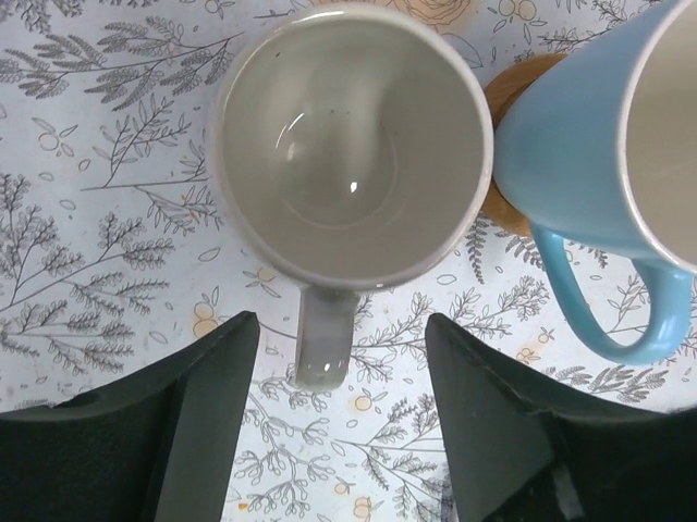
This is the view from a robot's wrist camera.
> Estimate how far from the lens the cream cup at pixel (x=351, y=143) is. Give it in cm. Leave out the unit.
17.8
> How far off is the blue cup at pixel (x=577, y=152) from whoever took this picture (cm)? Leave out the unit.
12.7
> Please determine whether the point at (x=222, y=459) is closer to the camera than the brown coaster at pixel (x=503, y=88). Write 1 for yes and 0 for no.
1
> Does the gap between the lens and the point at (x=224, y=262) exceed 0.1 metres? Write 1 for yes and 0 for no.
1
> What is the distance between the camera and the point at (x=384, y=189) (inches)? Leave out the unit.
7.1
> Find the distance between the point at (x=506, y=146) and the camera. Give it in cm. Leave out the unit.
18.4
